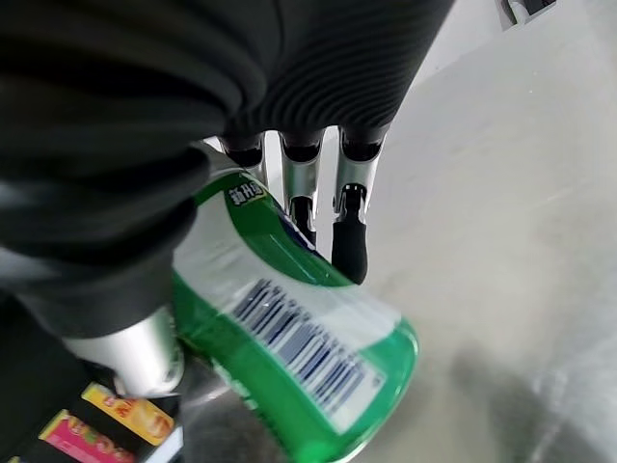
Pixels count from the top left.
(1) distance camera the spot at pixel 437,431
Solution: The depth is 0.132 m.
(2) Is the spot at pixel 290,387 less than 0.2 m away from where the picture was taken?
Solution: Yes
